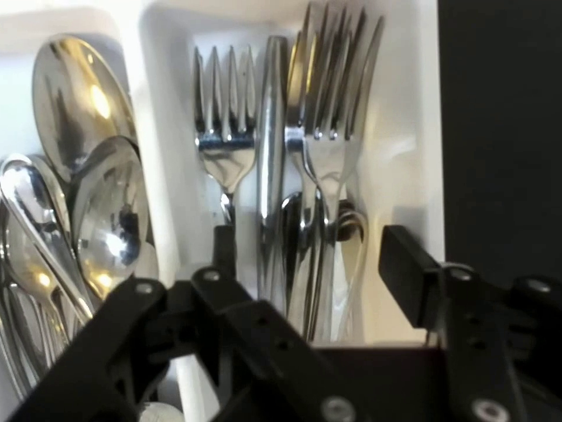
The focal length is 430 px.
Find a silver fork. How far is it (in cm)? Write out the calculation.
Position in the image: (225, 126)
Edges: (195, 136), (255, 135)
Size in pixels = sqrt((255 - 195)**2 + (136 - 135)**2) = 60 px
Physical size ~ 2.6 cm
Distance from the camera = focal length * physical size / size in pixels = 430 * 2.6 / 60 = 18.6 cm
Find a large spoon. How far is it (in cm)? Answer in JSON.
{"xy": [111, 207], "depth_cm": 18.7}
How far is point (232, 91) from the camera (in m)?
0.183
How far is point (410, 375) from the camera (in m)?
0.087
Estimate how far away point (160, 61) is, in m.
0.160
